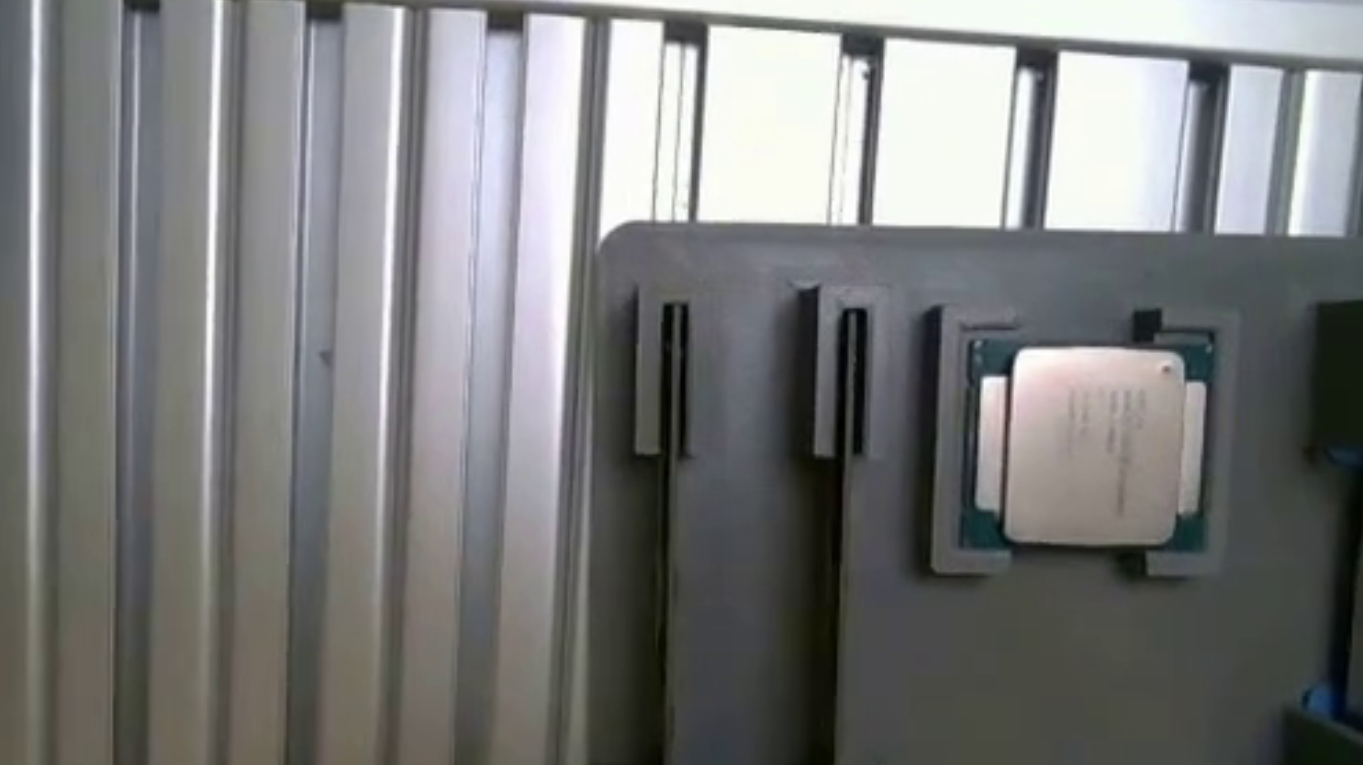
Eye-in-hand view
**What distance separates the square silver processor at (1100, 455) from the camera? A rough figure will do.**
0.23 metres

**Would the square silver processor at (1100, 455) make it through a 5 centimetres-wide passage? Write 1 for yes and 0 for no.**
1

